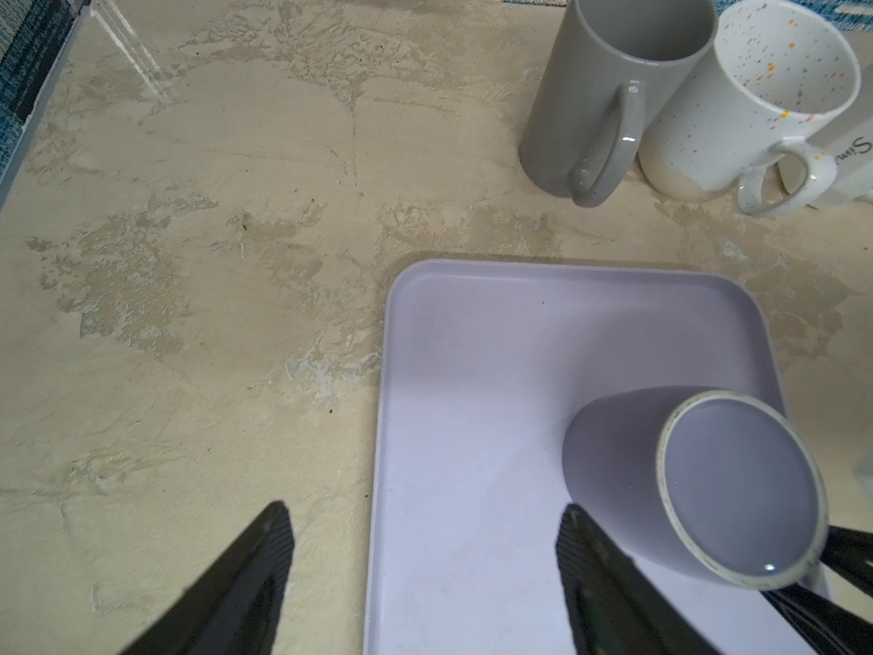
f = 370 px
Question: If I'm facing the camera, should I look to my right or left of the grey ceramic mug at (614, 80) to find the speckled white mug at (774, 80)?
A. right
B. left
Answer: B

Question: If the wrist camera were rolled a full turn about its viewing axis before the shot, which side of the speckled white mug at (774, 80) would the grey ceramic mug at (614, 80) appear on, right or left?
A. right
B. left
Answer: B

